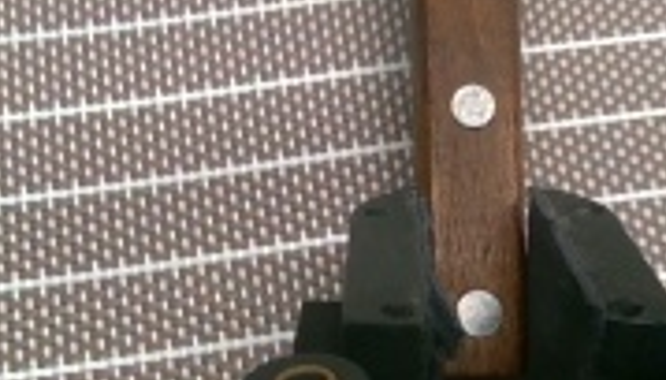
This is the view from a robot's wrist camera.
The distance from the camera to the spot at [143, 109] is 12.7 centimetres.
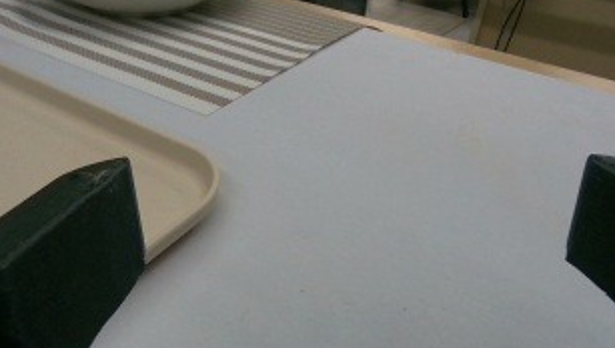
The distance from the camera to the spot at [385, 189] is 22.3 centimetres.
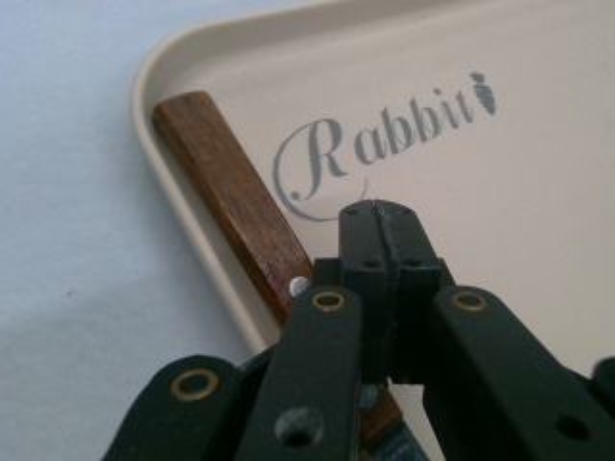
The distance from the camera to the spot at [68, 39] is 12.8 centimetres.
